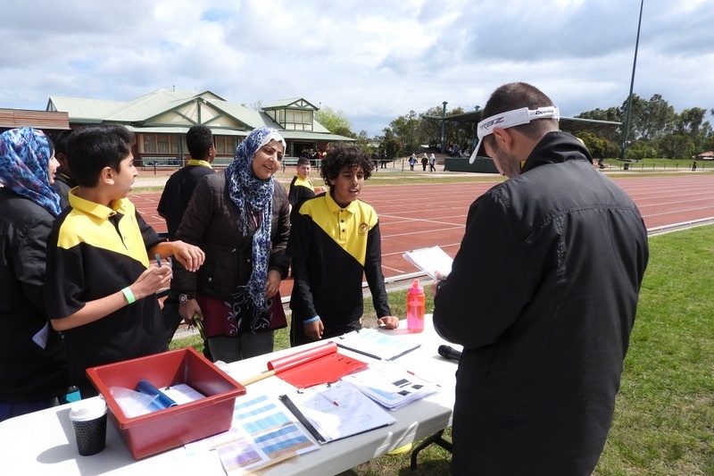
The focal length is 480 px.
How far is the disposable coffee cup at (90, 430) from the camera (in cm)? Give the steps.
Edge pixels: (88, 398), (88, 456)
Physical span ≈ 18.5 cm
Span in the image = 456 - 398 = 58 px
Distance from the camera = focal length · physical span / span in the image = 480 · 18.5 / 58 = 153.1 cm
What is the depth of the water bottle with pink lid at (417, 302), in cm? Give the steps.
Edge pixels: (416, 278), (415, 333)
Physical span ≈ 31.8 cm
Span in the image = √((416 - 415)² + (333 - 278)²) = 55 px
Distance from the camera = focal length · physical span / span in the image = 480 · 31.8 / 55 = 277.5 cm
